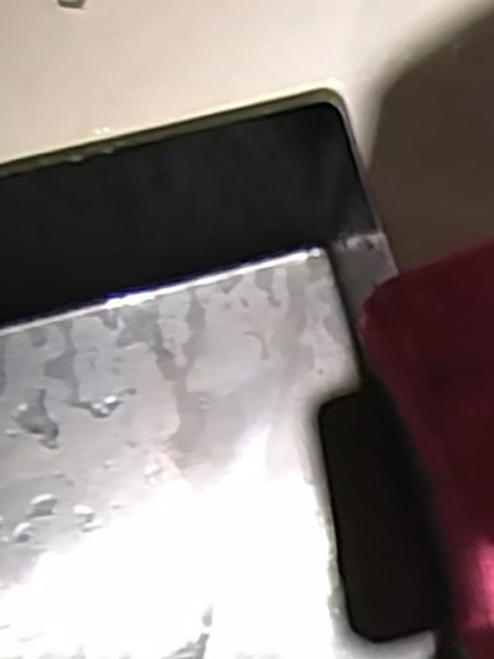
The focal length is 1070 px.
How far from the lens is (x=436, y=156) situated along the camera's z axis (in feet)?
1.504

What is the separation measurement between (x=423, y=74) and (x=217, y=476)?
29.4cm

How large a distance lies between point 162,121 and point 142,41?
0.131ft

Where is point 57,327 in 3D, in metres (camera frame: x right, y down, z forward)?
(-0.117, -0.002, 0.676)

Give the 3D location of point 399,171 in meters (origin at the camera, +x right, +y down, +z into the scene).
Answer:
(0.066, -0.068, 0.455)

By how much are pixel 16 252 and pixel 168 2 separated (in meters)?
0.175

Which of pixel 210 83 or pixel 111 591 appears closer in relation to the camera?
pixel 210 83

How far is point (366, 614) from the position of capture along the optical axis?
626 millimetres

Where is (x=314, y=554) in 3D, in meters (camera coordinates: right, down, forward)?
(0.040, 0.130, 0.635)

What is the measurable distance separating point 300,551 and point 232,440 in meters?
0.077

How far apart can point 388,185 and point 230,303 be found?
238 mm

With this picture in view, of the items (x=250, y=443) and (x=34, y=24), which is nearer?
(x=34, y=24)

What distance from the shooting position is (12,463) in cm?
65.8

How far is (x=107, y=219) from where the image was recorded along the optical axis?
57.0 cm

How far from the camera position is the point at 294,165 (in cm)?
55.7

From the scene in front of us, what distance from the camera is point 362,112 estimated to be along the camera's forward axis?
452mm

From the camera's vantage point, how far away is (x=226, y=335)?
67.5 cm

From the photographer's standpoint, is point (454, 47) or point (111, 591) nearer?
point (454, 47)

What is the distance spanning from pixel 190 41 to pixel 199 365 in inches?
9.97

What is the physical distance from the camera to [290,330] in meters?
0.673

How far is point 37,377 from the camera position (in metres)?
0.670
